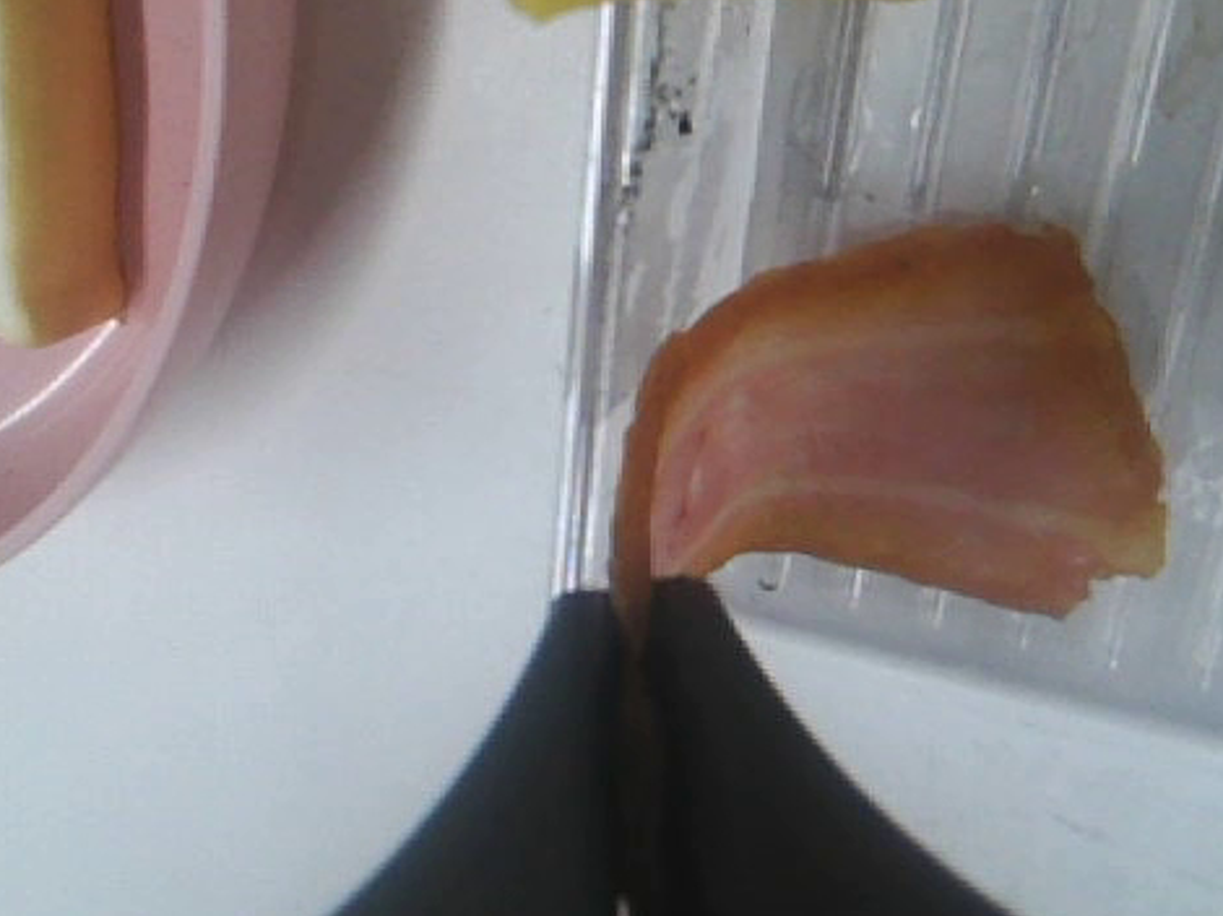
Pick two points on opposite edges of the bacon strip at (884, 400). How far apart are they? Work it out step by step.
Physical size ≈ 4.1 cm
Opposite edges: (880, 243), (890, 571)
Apparent size = √((890 - 880)² + (571 - 243)²) = 328 px
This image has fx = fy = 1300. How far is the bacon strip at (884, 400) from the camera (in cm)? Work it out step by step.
Distance = focal length · physical size / apparent size = 1300 · 4.1 / 328 = 16.2 cm
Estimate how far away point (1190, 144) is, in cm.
15.1
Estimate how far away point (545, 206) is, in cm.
17.8
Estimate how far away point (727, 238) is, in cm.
17.1
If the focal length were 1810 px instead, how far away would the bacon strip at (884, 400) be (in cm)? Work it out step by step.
Distance = focal length · physical size / apparent size = 1810 · 4.1 / 328 = 22.6 cm
